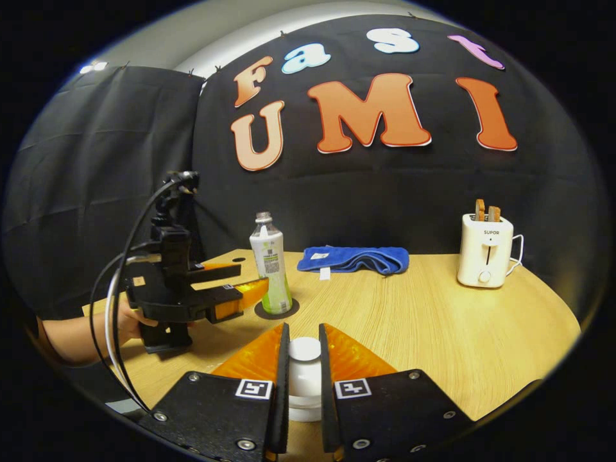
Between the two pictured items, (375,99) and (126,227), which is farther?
(126,227)

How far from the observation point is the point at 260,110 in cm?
72.2

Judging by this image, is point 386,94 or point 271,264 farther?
point 386,94

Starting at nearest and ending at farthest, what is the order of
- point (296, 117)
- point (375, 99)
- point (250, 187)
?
point (375, 99) < point (296, 117) < point (250, 187)

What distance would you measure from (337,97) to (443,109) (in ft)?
1.179

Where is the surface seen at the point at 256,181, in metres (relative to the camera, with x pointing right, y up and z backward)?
(-0.216, 0.236, -0.824)

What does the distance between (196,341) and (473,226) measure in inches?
23.23

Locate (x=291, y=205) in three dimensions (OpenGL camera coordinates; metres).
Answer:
(-0.062, 0.113, -0.778)

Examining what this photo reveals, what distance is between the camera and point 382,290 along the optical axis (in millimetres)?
426

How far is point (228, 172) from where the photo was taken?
891mm

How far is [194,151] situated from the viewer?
100.4 cm

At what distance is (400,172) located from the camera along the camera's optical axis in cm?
55.2

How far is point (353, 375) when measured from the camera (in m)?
0.080

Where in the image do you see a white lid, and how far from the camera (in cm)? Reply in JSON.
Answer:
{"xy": [305, 348], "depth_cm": 11.6}

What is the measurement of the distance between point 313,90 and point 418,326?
2.790 ft

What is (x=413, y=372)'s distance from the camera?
66mm

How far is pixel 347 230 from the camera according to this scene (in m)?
0.702

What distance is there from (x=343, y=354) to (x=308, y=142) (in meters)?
0.720
